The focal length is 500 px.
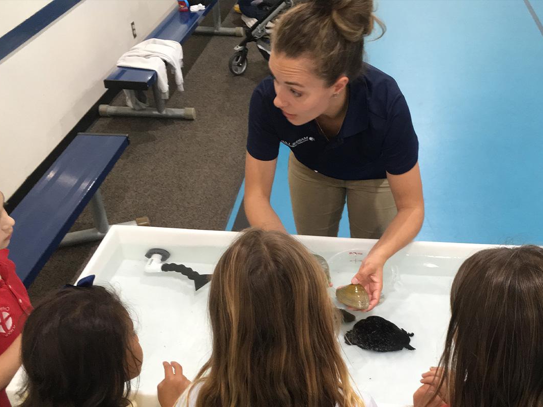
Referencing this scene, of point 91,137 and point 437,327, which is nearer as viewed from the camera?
point 437,327

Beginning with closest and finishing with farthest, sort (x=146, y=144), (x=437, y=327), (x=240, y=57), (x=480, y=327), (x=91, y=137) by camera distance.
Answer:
(x=480, y=327)
(x=437, y=327)
(x=91, y=137)
(x=146, y=144)
(x=240, y=57)

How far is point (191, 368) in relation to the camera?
1268 millimetres

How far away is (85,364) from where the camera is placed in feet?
2.94

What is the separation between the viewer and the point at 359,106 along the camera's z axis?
4.57 ft

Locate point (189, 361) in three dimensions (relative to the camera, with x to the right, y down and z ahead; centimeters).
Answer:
(-21, 40, 128)

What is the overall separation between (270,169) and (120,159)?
192 centimetres

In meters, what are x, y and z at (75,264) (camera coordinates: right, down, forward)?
(-0.97, 0.30, 2.49)

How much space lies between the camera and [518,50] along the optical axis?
13.8ft

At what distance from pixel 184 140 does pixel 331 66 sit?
230 centimetres

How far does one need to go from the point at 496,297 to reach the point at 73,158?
2.08 m

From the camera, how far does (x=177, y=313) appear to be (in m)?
1.41

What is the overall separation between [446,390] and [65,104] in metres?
2.92

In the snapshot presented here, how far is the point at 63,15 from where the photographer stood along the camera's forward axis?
10.1 ft

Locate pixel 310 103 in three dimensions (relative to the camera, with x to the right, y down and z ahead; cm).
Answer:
(10, -26, 129)

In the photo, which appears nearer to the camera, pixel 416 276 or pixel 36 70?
pixel 416 276

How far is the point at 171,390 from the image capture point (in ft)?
3.81

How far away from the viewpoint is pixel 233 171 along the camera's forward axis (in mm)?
3095

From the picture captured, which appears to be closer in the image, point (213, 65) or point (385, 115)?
point (385, 115)

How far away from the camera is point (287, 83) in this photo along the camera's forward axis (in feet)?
4.16

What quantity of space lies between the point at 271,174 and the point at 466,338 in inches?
32.5

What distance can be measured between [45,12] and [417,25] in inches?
129

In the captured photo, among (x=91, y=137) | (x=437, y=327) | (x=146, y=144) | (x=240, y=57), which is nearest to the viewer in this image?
(x=437, y=327)
